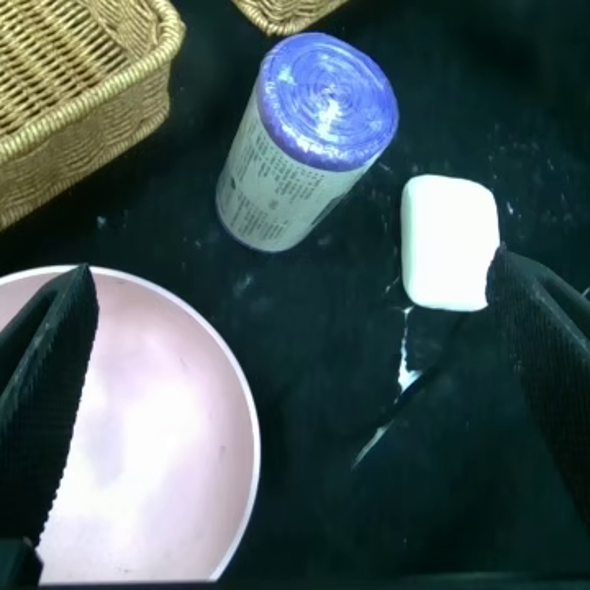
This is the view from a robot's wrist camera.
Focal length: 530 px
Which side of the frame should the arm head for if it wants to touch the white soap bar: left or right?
right

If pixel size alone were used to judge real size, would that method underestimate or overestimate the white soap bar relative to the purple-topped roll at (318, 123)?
underestimate

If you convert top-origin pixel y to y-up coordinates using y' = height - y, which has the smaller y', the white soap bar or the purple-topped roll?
the white soap bar

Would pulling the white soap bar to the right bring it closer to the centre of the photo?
no

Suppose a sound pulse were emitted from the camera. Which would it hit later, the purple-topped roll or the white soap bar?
the white soap bar

